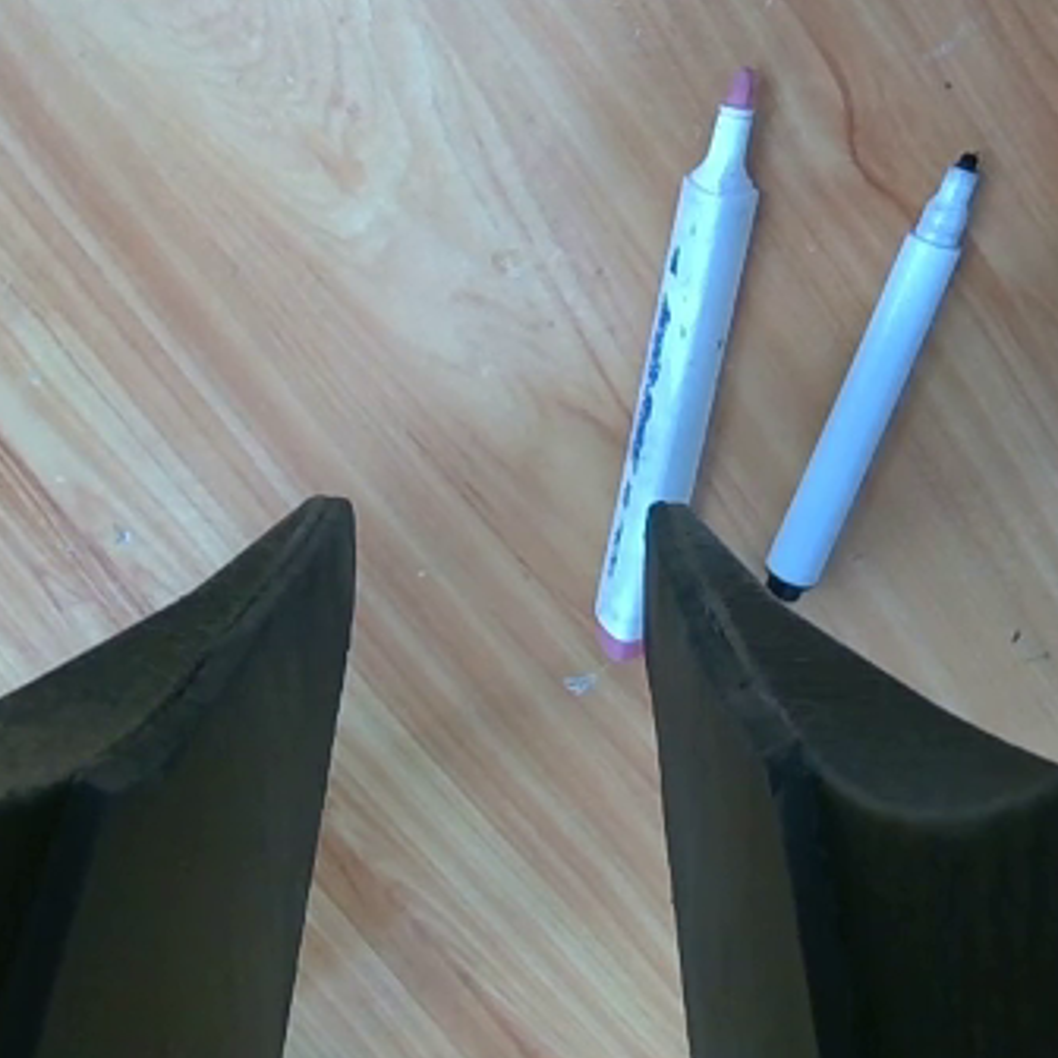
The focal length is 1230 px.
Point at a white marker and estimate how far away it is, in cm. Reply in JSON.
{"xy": [716, 209], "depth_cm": 19.9}
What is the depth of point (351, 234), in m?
0.226
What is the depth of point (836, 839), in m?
0.053
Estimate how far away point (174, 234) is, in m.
0.234
